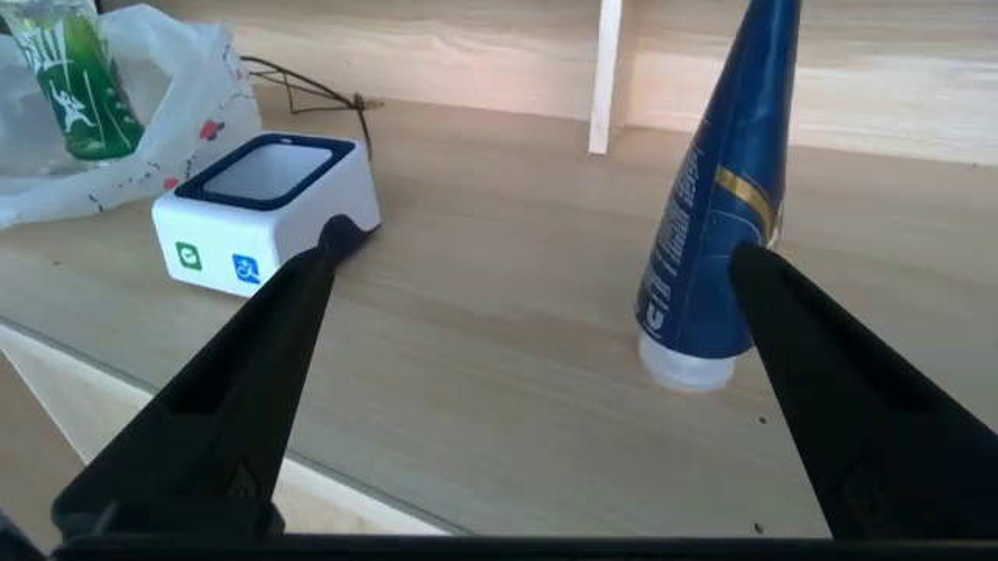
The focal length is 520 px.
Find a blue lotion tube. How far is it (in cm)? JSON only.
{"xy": [725, 200], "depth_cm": 17.4}
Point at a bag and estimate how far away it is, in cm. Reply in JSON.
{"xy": [184, 77], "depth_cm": 50.7}
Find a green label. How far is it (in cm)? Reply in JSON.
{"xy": [189, 254], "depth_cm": 32.9}
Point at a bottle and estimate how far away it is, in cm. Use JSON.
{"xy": [53, 25], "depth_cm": 48.3}
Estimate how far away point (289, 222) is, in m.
0.32
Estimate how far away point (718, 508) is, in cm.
22.1
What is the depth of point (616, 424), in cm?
25.9
